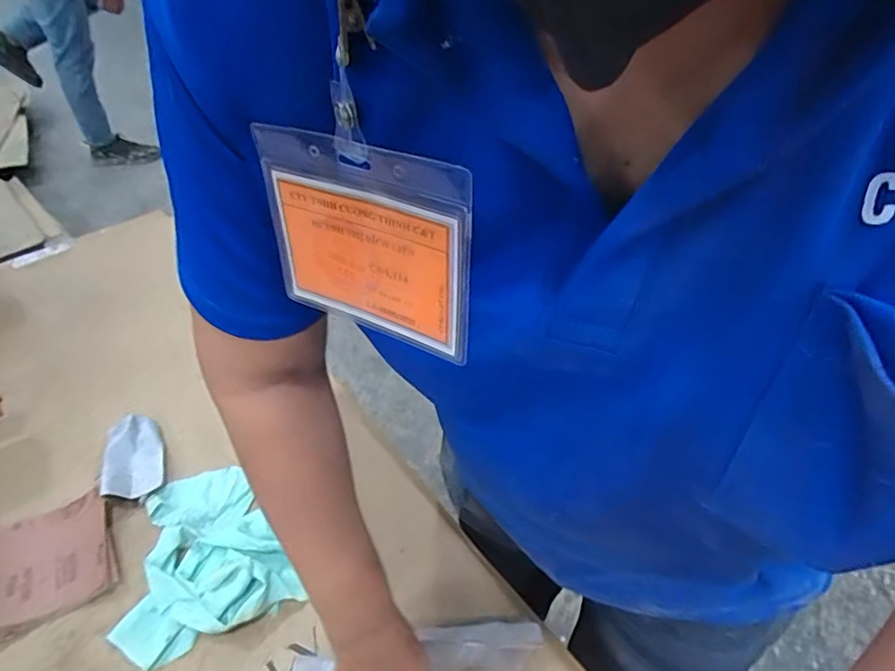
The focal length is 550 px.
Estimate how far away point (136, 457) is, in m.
0.627
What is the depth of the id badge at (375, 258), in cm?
22.2
